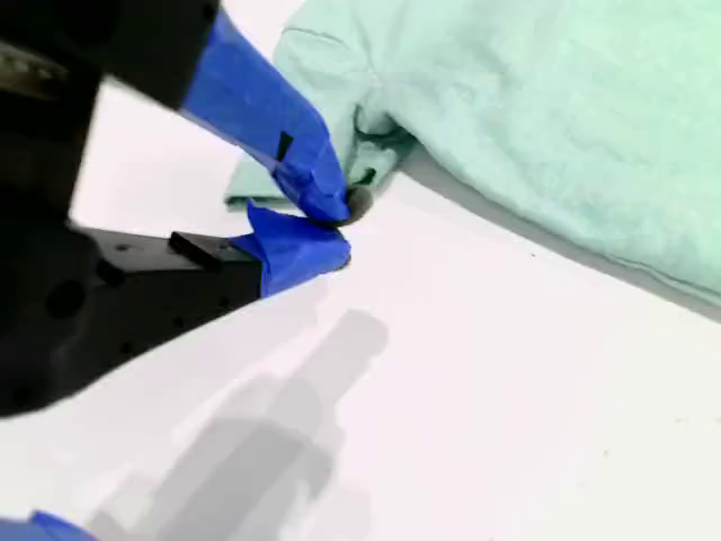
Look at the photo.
[request] How far from the spot at (x=62, y=506) is the spot at (x=634, y=97) (cm)? Reply in plain English.
[reply] Measured in 3D, the distance from the spot at (x=634, y=97) to the spot at (x=62, y=506) is 24.0 centimetres.
[request] Please report the distance between the lens and the spot at (x=434, y=105). Report lengths in cm. Reply in plain English.
[reply] From the viewpoint of this photo, the spot at (x=434, y=105) is 16.2 centimetres away.
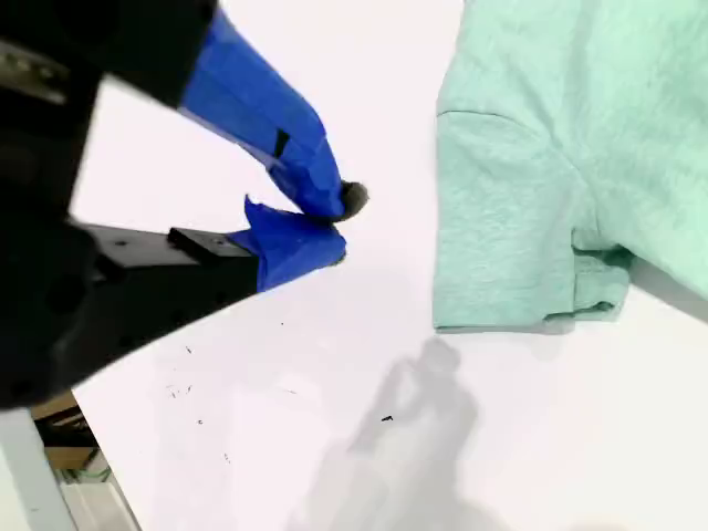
[request] How far from the spot at (x=306, y=406) is the spot at (x=346, y=451) (cm)? Reply in plain English.
[reply] Measured in 3D, the distance from the spot at (x=346, y=451) to the spot at (x=306, y=406) is 2.7 centimetres.
[request] Please report the distance between the lens and the spot at (x=409, y=385). Report lengths in cm. Reply in plain English.
[reply] From the viewpoint of this photo, the spot at (x=409, y=385) is 17.1 centimetres away.
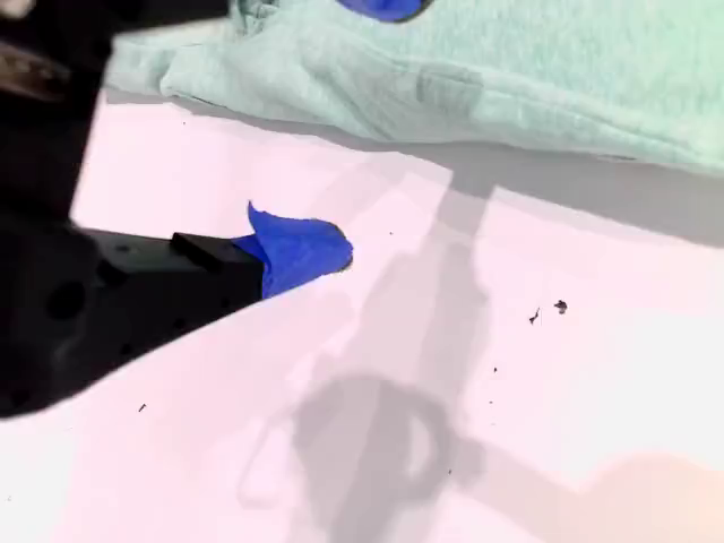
[request] How far from the spot at (x=458, y=380) is the spot at (x=432, y=313) (cm)? Reply in plain English.
[reply] Measured in 3D, the distance from the spot at (x=432, y=313) to the spot at (x=458, y=380) is 2.2 centimetres.
[request] Please report the distance between the lens and the spot at (x=189, y=189). Report lengths in cm. Reply in plain English.
[reply] From the viewpoint of this photo, the spot at (x=189, y=189) is 20.9 centimetres away.
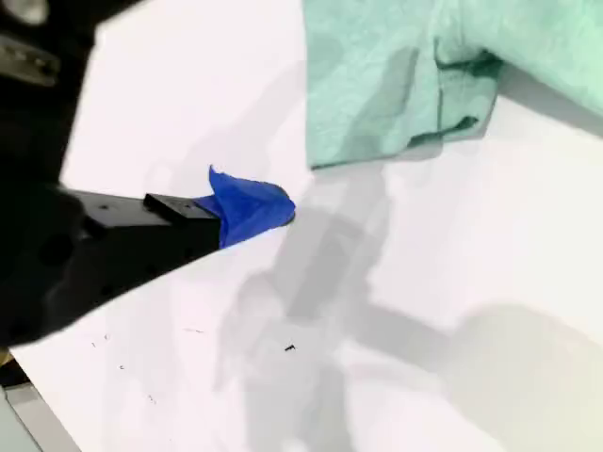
[request] How far from the spot at (x=505, y=437) is the spot at (x=335, y=313) (cm)? Reply in plain English.
[reply] Measured in 3D, the distance from the spot at (x=335, y=313) to the spot at (x=505, y=437) is 6.3 centimetres.
[request] Please report the distance between the lens and the spot at (x=315, y=247). Report lengths in cm. Reply in plain English.
[reply] From the viewpoint of this photo, the spot at (x=315, y=247) is 14.1 centimetres away.
